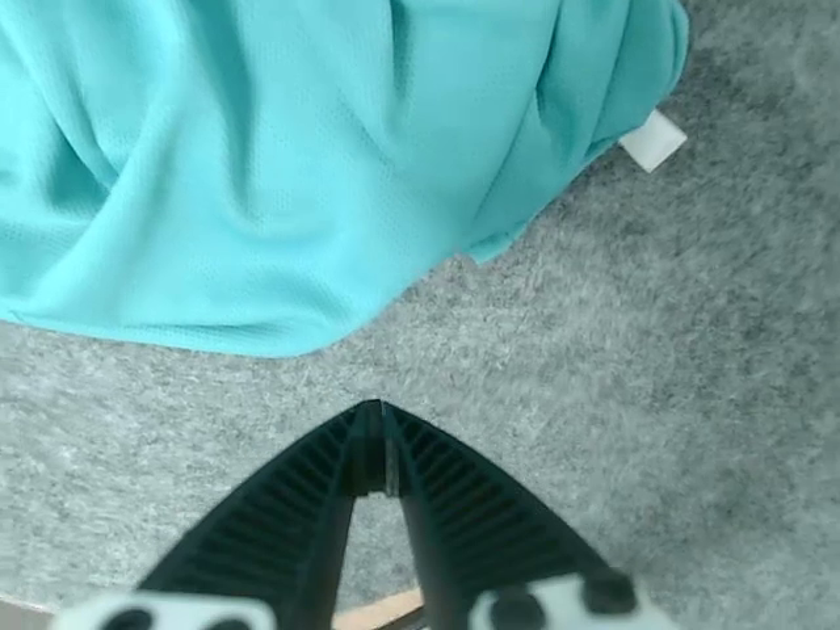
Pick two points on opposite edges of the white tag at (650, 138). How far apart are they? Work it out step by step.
Physical span ≈ 1.1 cm
Edge pixels: (639, 127), (668, 156)
Span in the image = √((668 − 639)² + (156 − 127)²) = 41 px
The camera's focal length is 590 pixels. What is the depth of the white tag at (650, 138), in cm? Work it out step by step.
Distance = focal length × physical span / span in the image = 590 × 1.1 / 41 = 15.8 cm
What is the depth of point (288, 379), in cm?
20.1
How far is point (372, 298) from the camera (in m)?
0.170
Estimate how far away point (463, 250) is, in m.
0.169
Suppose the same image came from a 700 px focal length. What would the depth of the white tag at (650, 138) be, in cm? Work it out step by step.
Distance = focal length × physical span / span in the image = 700 × 1.1 / 41 = 18.8 cm
